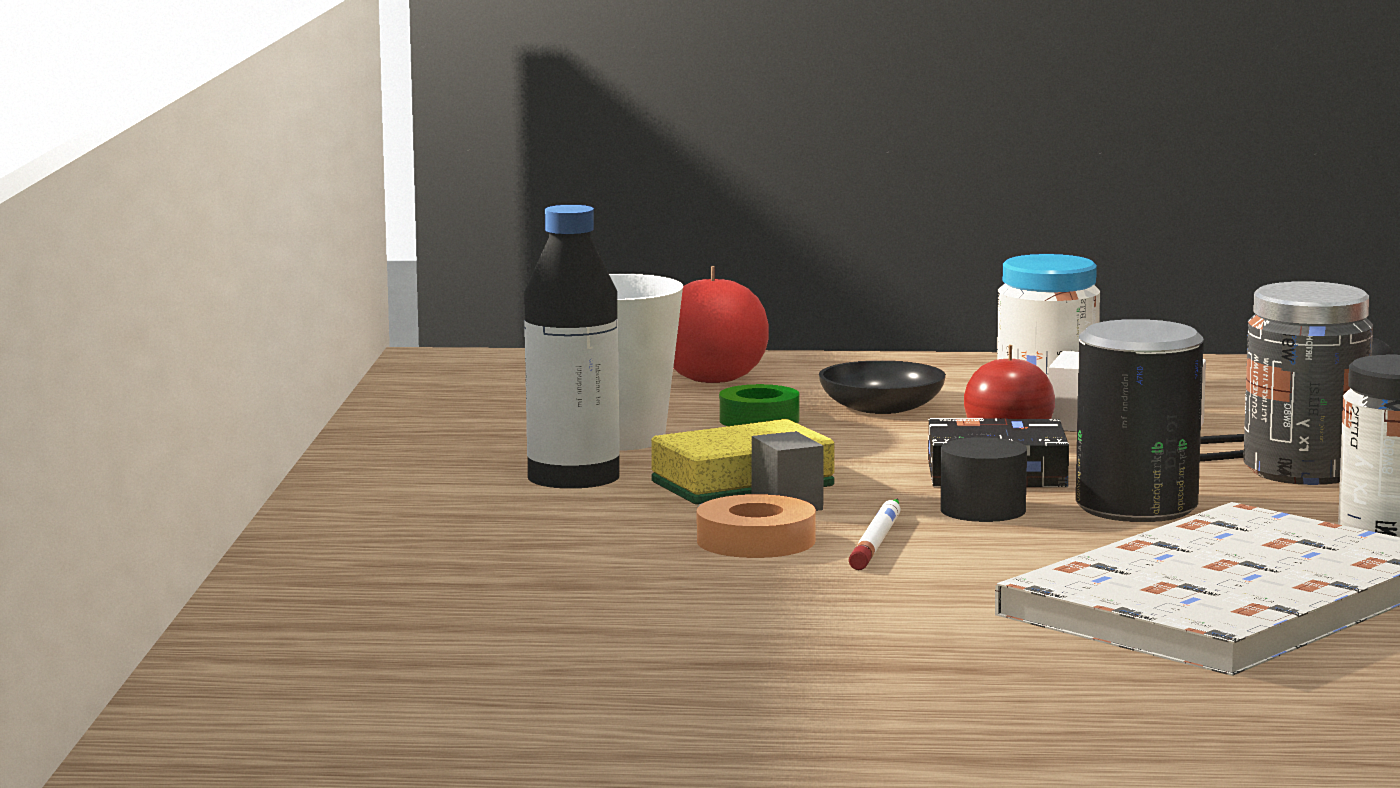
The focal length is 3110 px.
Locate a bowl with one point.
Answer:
(882, 385)

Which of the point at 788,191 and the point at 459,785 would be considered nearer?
the point at 459,785

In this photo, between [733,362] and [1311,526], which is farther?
[733,362]

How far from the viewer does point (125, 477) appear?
1.58 meters

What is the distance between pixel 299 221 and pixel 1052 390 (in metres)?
0.50

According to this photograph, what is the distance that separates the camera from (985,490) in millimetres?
1855

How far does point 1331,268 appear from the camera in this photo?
2548mm

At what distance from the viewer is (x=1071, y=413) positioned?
207.0cm

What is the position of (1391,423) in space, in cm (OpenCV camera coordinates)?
(39.4, 1.7, 176.9)

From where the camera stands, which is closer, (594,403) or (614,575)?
(614,575)

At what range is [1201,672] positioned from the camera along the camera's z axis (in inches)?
62.30

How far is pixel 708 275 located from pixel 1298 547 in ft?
3.05

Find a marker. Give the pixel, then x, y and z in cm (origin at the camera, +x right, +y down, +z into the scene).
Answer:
(874, 535), at (10.1, 8.2, 179.5)

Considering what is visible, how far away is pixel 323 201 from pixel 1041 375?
0.49m

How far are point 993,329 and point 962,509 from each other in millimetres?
733

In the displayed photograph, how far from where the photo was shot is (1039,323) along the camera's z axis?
2.11 metres

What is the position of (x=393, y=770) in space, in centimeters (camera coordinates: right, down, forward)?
(-14.3, 17.6, 145.1)

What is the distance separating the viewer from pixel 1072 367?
6.770 feet

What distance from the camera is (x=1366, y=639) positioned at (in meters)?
1.63
